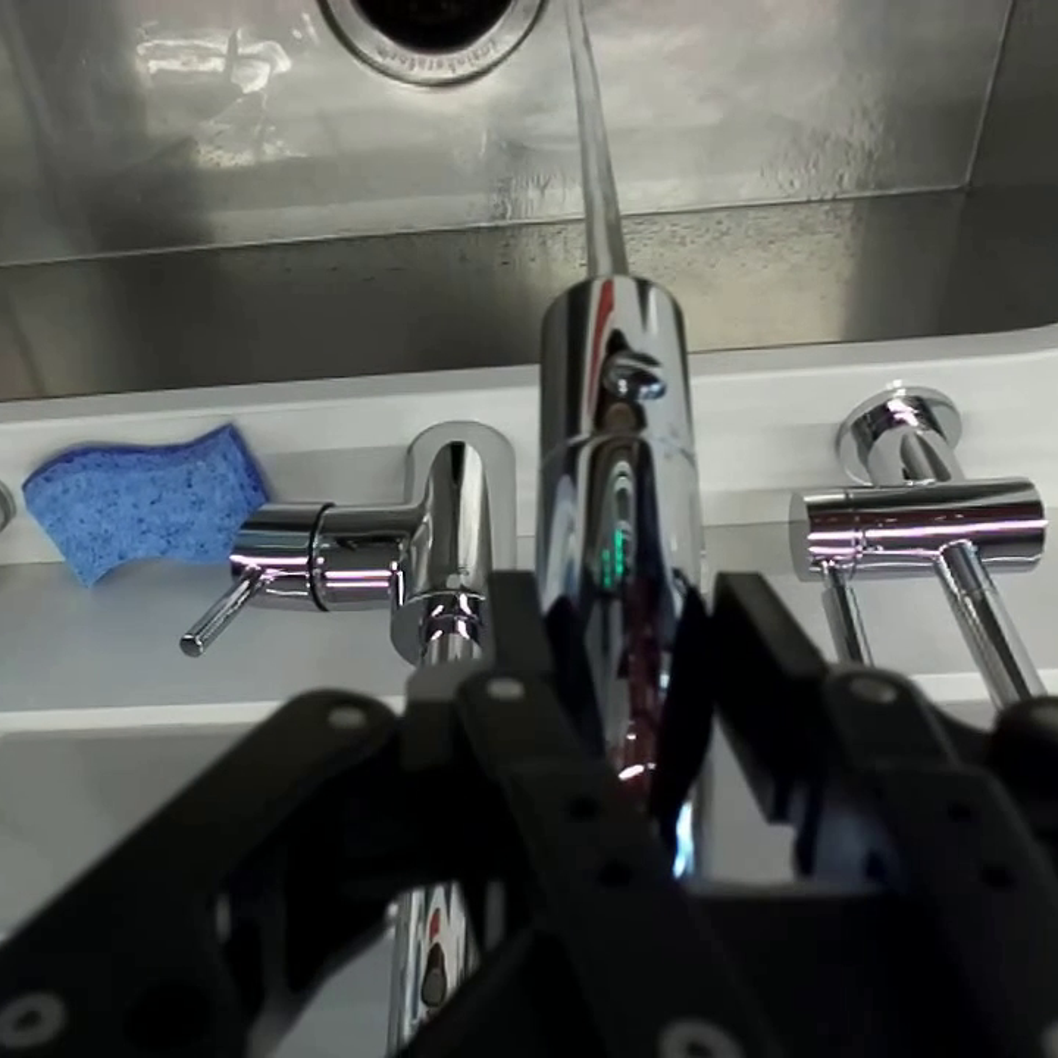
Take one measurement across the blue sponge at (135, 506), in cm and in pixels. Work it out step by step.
Actual size: about 11.1 cm
Opposite edges: (40, 524), (263, 484)
Size in the image = sqrt((263 - 40)^2 + (524 - 484)^2) = 227 px
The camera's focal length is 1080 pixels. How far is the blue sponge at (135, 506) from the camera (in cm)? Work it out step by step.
Distance = focal length * actual size / size in the image = 1080 * 11.1 / 227 = 52.8 cm
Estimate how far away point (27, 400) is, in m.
0.534
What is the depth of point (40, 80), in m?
0.587
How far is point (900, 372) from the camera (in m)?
0.485
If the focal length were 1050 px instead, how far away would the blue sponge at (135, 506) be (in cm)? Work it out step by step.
Distance = focal length * actual size / size in the image = 1050 * 11.1 / 227 = 51.3 cm
